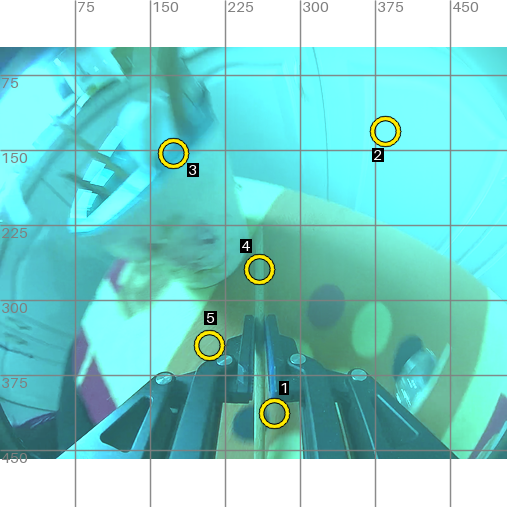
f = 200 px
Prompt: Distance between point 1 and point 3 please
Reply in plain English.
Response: Straight-line distance, point 1 to point 3: 6.6 in.

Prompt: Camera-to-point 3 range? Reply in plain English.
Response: Measured from the camera, point 3 is 2.6 in away.

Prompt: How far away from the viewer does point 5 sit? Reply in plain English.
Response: The picture puts point 5 at a depth of 5.8 in.

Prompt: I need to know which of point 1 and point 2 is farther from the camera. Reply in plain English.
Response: In terms of distance to the camera, between point 1 and point 2 the larger belongs to point 2.

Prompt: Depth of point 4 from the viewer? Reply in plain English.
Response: The z-distance from the camera to point 4 is 6.0 in.

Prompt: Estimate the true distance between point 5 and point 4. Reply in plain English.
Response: The vector from point 5 to point 4 has a length of 2.9 in.

